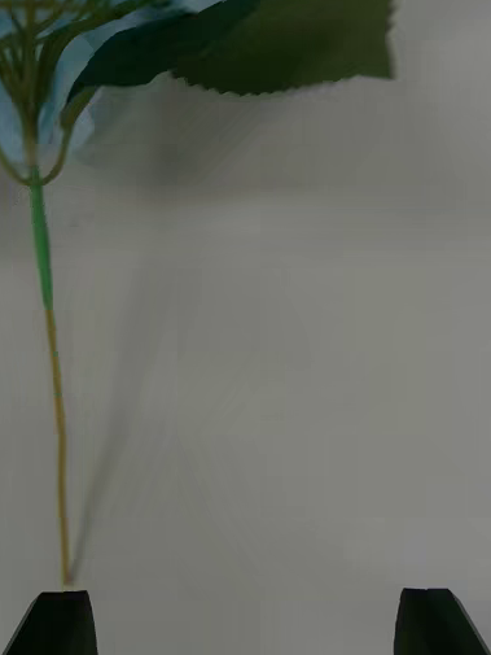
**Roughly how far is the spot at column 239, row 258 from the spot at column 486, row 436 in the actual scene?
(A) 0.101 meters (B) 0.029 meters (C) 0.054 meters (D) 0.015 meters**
A

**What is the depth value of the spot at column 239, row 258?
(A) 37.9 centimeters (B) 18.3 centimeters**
B

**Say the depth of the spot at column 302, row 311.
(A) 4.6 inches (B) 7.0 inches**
B

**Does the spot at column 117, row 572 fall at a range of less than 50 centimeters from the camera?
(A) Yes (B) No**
A

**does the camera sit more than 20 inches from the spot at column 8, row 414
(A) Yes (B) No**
B

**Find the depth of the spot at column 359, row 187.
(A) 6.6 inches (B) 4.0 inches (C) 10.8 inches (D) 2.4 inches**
A

